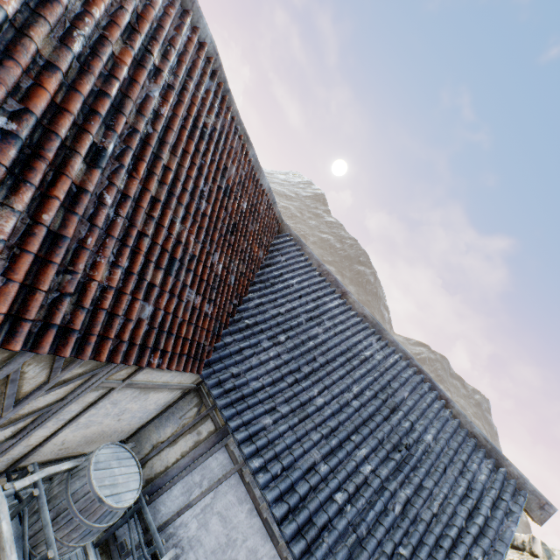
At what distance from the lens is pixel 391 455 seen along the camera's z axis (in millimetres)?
4480

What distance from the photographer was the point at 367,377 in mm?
5348

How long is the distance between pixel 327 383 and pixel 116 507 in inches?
136

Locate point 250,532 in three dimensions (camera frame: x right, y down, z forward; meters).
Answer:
(-0.44, 3.79, 4.20)

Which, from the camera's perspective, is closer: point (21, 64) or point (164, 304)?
point (21, 64)

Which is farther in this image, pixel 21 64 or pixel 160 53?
pixel 160 53

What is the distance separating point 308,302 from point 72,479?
475cm

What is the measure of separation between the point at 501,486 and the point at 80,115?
300 inches

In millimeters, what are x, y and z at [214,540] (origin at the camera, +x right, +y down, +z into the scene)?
(-995, 3973, 4273)

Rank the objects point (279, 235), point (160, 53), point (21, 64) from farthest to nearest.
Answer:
point (279, 235) → point (160, 53) → point (21, 64)

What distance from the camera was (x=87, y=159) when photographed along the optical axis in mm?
2389

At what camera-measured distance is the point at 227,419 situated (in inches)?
159

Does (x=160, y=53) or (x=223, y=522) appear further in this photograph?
(x=223, y=522)

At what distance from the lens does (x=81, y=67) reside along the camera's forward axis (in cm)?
229

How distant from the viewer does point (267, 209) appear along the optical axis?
6.74 m

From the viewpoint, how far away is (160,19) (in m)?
3.09

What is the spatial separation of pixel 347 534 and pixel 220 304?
3.62 meters

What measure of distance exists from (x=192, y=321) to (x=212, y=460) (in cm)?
254

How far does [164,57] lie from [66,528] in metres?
5.86

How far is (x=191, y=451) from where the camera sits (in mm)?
4824

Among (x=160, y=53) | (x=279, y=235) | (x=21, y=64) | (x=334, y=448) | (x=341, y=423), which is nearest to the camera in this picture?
(x=21, y=64)

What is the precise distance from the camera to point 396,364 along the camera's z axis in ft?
19.0

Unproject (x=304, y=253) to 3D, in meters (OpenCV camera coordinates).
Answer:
(0.63, -0.70, 7.38)
